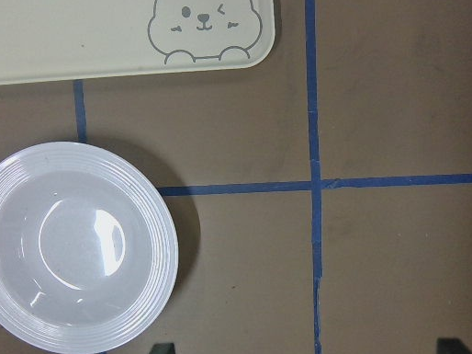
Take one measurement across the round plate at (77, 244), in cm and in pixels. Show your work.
Real size ≈ 22.3 cm
Opposite edges: (77, 143), (77, 353)
Size in pixels = 353 - 143 = 210 px
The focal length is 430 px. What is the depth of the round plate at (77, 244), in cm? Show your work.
Distance from the camera = focal length · real size / size in pixels = 430 · 22.3 / 210 = 45.7 cm
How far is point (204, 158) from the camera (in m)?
0.452
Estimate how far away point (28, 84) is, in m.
0.444
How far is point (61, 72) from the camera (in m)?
0.438
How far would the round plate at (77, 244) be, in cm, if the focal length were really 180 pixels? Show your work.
Distance from the camera = focal length · real size / size in pixels = 180 · 22.3 / 210 = 19.1 cm
